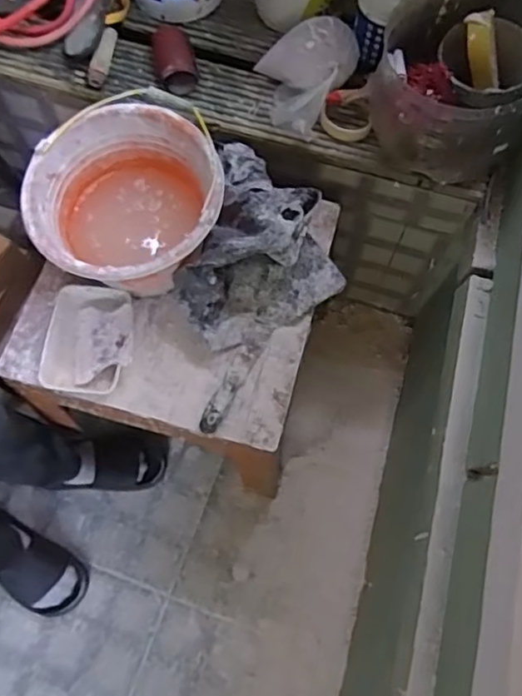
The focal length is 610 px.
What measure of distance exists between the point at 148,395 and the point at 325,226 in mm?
402

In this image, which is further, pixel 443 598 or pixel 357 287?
pixel 357 287

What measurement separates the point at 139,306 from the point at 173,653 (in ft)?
2.289

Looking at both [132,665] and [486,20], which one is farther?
[132,665]

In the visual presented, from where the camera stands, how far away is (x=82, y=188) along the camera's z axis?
939 millimetres

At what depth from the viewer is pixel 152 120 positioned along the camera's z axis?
88.2 cm

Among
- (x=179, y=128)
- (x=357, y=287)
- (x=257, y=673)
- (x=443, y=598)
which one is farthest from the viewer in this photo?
(x=357, y=287)

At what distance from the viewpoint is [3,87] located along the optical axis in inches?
41.45

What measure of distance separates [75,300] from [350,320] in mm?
683

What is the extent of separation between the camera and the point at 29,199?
0.839m

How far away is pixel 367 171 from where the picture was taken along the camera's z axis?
977 millimetres

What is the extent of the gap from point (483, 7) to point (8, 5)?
2.587 ft

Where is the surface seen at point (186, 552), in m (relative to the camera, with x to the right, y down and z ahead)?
(-0.151, 0.411, 1.289)

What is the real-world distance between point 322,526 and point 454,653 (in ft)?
1.807

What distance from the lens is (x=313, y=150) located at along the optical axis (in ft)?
3.201

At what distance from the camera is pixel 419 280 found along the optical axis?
1.244 meters

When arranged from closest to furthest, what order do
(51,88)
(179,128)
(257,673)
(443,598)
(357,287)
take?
(443,598) → (179,128) → (51,88) → (257,673) → (357,287)

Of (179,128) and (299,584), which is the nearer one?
(179,128)

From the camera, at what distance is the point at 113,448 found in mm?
1323

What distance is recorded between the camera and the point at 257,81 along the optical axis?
1.010m

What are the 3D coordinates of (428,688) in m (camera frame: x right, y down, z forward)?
(0.199, 0.401, 0.754)

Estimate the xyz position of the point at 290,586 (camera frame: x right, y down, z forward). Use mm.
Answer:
(62, 473, 1266)

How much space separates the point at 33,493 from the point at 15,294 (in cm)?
43.6
